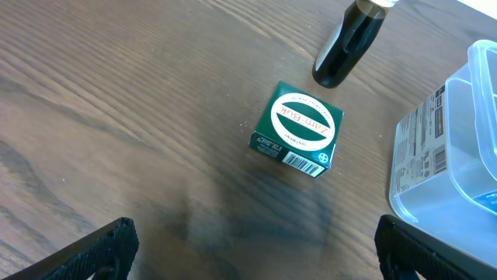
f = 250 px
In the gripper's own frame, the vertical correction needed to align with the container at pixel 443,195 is 0.032 metres down.
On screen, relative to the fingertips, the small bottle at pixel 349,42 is higher.
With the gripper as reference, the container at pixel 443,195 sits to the right.
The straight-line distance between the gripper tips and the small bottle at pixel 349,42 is 0.194 metres.
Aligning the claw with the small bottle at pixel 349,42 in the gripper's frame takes 0.088 metres to the right and 0.053 metres up.
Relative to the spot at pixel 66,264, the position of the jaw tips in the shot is higher.
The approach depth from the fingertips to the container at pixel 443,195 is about 0.061 metres.
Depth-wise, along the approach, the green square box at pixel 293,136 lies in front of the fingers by 0.109 metres.
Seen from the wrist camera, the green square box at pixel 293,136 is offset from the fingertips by 0.035 metres to the right.
